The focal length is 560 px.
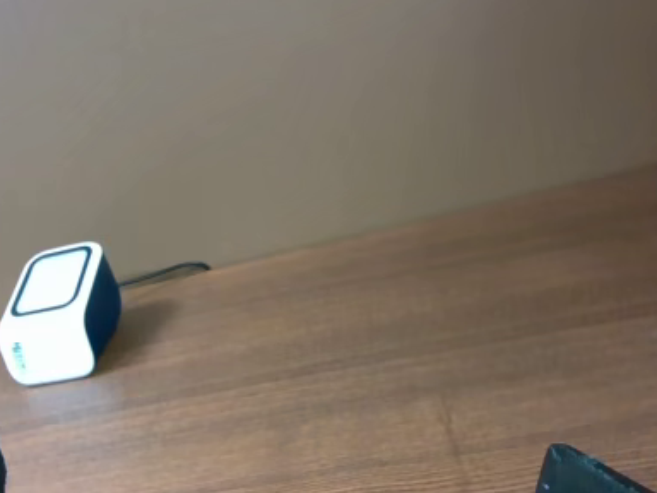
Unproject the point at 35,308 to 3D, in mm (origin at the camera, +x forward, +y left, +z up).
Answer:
(482, 270, -57)

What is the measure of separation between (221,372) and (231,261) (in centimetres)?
21.1

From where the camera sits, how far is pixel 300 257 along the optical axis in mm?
613

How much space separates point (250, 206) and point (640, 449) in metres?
0.424

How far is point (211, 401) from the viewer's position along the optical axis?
16.33 inches

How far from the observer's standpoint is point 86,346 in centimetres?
47.0

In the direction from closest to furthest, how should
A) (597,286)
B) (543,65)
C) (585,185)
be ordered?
(597,286) → (543,65) → (585,185)

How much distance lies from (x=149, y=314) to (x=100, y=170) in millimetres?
165

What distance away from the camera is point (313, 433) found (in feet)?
1.187

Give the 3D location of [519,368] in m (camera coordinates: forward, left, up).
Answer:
(0.381, -0.126, -0.082)

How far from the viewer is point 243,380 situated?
16.92 inches

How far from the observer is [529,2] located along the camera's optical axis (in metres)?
0.551

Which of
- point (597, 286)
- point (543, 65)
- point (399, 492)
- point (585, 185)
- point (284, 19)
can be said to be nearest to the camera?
point (399, 492)

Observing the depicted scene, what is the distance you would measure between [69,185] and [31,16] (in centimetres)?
17.2

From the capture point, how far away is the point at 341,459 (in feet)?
1.106

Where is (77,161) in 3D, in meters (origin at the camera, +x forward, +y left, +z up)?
(0.574, 0.270, 0.091)

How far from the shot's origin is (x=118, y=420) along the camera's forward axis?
416mm

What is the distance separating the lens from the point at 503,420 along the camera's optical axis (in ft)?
1.122

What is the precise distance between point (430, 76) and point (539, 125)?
5.07 inches

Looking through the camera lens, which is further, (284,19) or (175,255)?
(175,255)

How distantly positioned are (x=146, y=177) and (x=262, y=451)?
348 mm

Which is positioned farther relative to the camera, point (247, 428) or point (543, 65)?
point (543, 65)

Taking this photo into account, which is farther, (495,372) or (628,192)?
(628,192)
